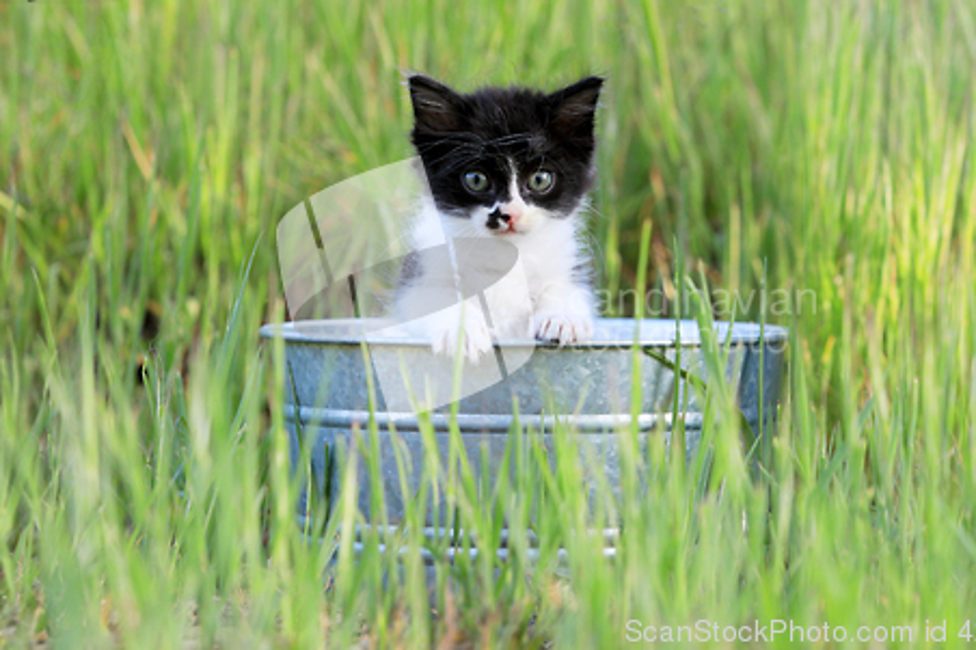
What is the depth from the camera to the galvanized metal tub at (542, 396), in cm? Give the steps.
Edge pixels: (283, 412), (774, 412)
Actual size across the view ≈ 20.5 cm
Size in the image = 774 - 283 = 491 px
Focal length ≈ 5750 px
Distance from the camera = focal length · actual size / size in the image = 5750 · 20.5 / 491 = 240.1 cm
